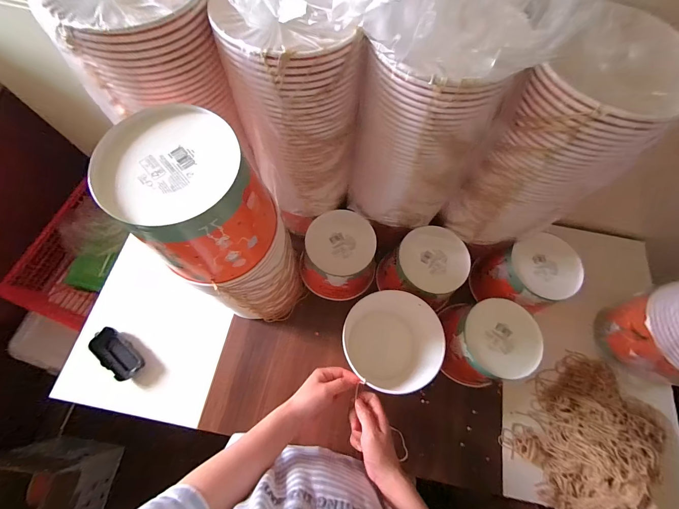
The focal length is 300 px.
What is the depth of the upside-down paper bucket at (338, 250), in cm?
59.2
